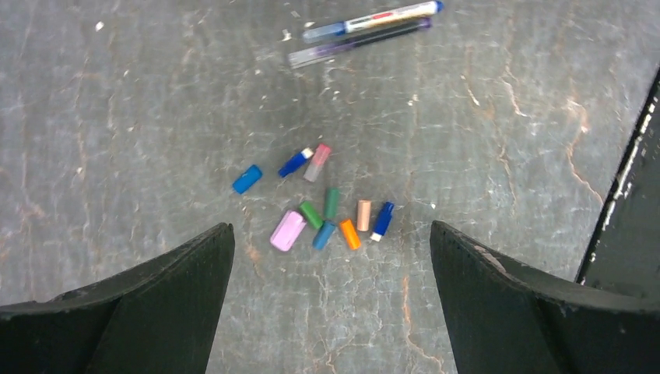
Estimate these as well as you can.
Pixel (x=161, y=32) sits 34.8cm from the camera.
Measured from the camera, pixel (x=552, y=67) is 31.9cm away.
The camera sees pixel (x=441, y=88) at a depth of 33.1cm.
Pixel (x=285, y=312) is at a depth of 37.5cm.
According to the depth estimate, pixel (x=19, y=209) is 38.9cm from the camera.
